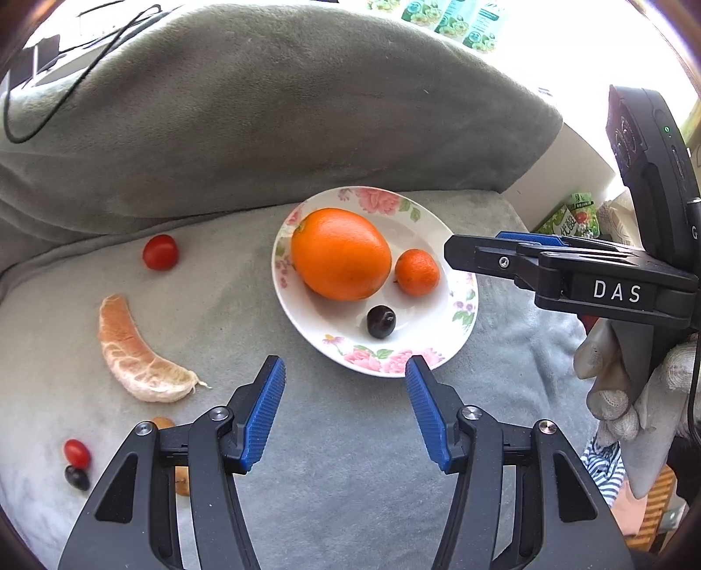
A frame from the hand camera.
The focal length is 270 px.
More than 3 in between the camera and the point at (289, 365)? Write 1 for yes and 0 for no. 1
More than 20 in between the camera and the point at (500, 418)? Write 1 for yes and 0 for no. 0
More than 10 in between the camera and the point at (132, 406)? Write 1 for yes and 0 for no. 0
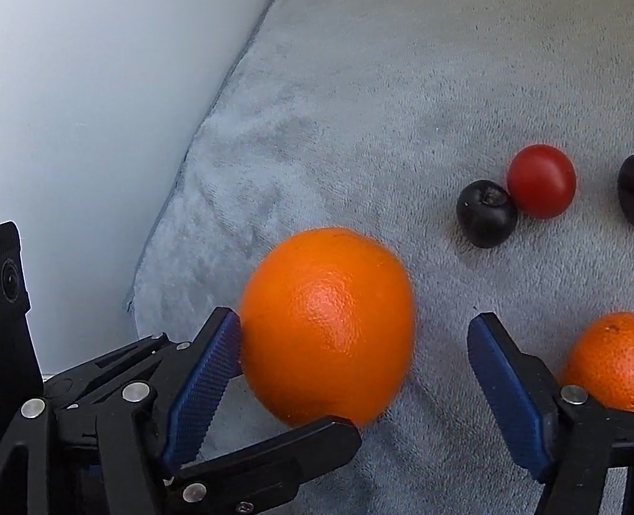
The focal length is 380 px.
More than 5 in between the camera and the point at (150, 436)? Write 1 for yes and 0 for no. 0
More than 2 in between the camera and the point at (615, 198)? Write 1 for yes and 0 for no. 1
More than 2 in between the camera and the point at (516, 235)? Write 1 for yes and 0 for no. 1
